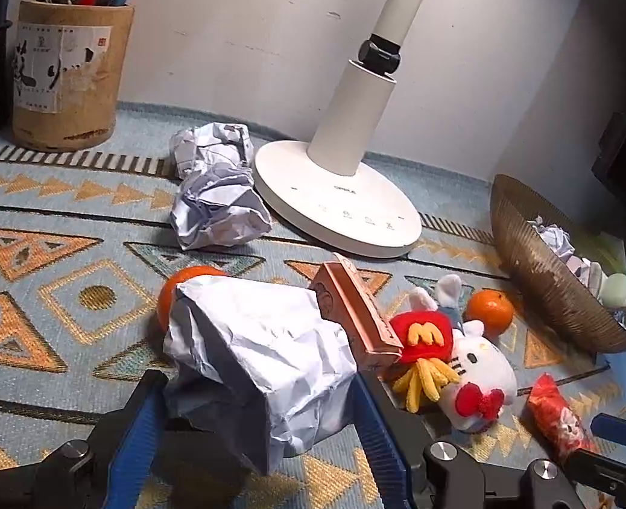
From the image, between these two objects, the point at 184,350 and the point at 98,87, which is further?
the point at 98,87

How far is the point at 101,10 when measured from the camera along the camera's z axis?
0.19 m

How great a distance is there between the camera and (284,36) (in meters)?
0.32

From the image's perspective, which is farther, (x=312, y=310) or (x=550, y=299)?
(x=550, y=299)

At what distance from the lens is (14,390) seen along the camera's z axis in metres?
0.11

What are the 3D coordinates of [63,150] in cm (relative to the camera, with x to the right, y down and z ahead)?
(-19.4, -8.8, 23.9)

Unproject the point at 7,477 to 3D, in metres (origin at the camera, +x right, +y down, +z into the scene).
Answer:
(-0.066, 0.049, 0.050)

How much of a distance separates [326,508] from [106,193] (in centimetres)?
23.1

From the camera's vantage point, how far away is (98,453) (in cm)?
6.3

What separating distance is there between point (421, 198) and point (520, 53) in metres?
0.25

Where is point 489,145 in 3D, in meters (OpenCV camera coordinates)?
(0.250, -0.153, 0.463)

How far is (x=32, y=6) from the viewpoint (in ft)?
0.53

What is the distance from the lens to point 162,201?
0.788 feet

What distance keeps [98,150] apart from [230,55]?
15.6 cm

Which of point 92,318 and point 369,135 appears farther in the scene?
point 369,135

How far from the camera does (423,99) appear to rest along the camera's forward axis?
39.8 cm

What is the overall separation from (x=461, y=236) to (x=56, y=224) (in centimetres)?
38.9

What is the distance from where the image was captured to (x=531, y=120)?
445 mm

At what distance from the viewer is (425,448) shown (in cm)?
7.6

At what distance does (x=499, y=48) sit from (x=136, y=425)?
1.643ft

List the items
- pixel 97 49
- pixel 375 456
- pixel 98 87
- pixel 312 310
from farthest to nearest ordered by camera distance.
pixel 98 87 → pixel 97 49 → pixel 312 310 → pixel 375 456

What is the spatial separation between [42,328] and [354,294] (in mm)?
147

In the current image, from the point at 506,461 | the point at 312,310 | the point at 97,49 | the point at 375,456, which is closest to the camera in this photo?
the point at 375,456
